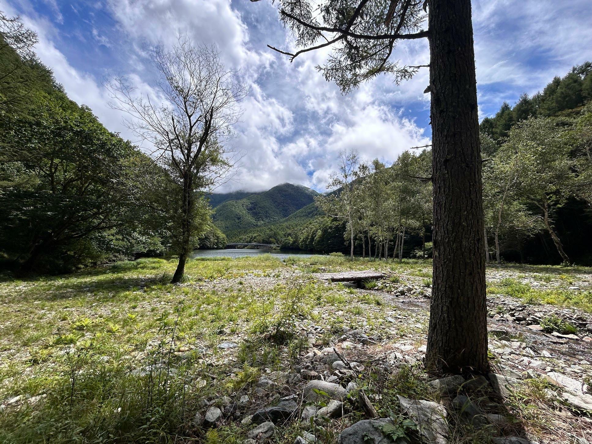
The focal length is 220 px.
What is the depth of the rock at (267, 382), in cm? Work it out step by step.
Opposite edges: (257, 382), (275, 384)
Actual size ≈ 28.0 cm
Size in pixels = √((275 − 257)² + (384 − 382)²) = 18 px
Distance from the camera = focal length × actual size ÷ size in pixels = 220 × 28.0 ÷ 18 = 342.2 cm
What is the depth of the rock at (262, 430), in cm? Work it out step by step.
Opposite edges: (248, 438), (273, 423)
Actual size ≈ 30.9 cm
Size in pixels = √((273 − 248)² + (438 − 423)²) = 29 px
Distance from the camera = focal length × actual size ÷ size in pixels = 220 × 30.9 ÷ 29 = 234.4 cm
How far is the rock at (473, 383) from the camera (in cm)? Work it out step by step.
Opposite edges: (463, 388), (486, 379)
Actual size ≈ 32.5 cm
Size in pixels = √((486 − 463)² + (388 − 379)²) = 25 px
Distance from the camera = focal length × actual size ÷ size in pixels = 220 × 32.5 ÷ 25 = 286.0 cm
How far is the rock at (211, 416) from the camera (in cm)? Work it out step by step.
Opposite edges: (219, 408), (207, 424)
Actual size ≈ 23.3 cm
Size in pixels = √((219 − 207)² + (424 − 408)²) = 20 px
Distance from the camera = focal length × actual size ÷ size in pixels = 220 × 23.3 ÷ 20 = 256.3 cm
